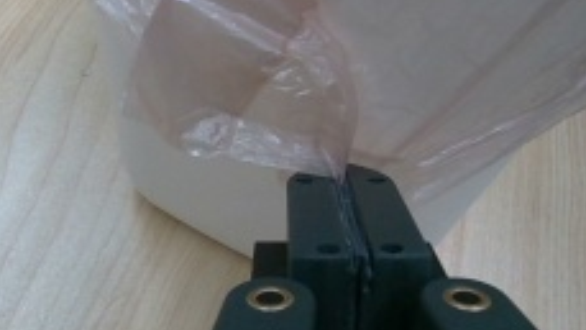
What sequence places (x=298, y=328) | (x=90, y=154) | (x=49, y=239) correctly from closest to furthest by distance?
(x=298, y=328) < (x=49, y=239) < (x=90, y=154)

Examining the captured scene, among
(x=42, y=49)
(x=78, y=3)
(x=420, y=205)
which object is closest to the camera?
(x=420, y=205)

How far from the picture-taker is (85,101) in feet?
0.676

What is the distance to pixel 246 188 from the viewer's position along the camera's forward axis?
146 mm

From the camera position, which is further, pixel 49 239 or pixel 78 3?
pixel 78 3

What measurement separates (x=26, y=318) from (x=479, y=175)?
12.8cm

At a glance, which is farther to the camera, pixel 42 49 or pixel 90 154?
pixel 42 49

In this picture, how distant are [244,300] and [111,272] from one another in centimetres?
10.4

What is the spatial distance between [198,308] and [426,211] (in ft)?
0.237

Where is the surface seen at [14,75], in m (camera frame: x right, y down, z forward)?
(-0.103, -0.033, 0.208)

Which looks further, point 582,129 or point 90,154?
point 582,129

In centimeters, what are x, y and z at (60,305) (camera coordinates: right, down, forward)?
(-6.7, 4.0, 15.6)

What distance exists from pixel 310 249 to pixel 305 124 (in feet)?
0.123

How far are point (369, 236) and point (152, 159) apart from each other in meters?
0.092

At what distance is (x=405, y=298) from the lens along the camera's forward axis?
0.083 m

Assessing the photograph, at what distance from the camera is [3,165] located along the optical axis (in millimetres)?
183

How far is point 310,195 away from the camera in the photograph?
10.5 centimetres

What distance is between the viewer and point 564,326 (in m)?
0.179

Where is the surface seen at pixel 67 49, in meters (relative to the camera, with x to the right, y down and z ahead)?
(-0.088, -0.045, 0.221)

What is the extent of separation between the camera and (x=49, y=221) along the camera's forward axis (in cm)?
17.3

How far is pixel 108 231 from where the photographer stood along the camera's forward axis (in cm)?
17.4

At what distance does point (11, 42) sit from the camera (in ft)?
0.717

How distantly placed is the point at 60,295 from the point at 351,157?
95mm
